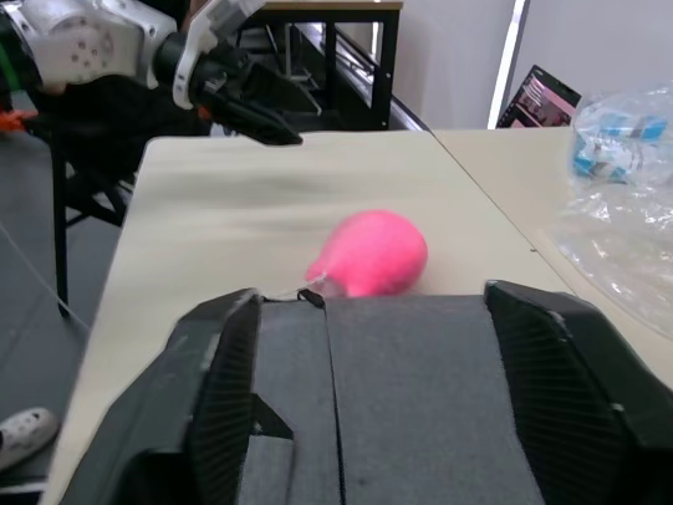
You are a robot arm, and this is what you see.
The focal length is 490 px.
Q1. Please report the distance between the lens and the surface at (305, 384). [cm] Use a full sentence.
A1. The camera is separated from the surface at (305, 384) by 26.1 cm.

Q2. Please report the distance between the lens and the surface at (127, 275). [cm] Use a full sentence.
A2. The camera is separated from the surface at (127, 275) by 39.9 cm.

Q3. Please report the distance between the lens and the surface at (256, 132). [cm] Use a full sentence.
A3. The camera is separated from the surface at (256, 132) by 45.1 cm.

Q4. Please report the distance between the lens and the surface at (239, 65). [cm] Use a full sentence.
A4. The camera is separated from the surface at (239, 65) by 42.2 cm.

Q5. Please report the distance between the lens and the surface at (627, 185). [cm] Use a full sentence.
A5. The camera is separated from the surface at (627, 185) by 54.5 cm.

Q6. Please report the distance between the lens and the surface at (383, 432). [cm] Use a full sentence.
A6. The camera is separated from the surface at (383, 432) by 23.6 cm.

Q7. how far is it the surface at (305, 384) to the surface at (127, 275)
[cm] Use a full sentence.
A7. In the real scene, the surface at (305, 384) and the surface at (127, 275) are separated by 21.4 cm, point to point.

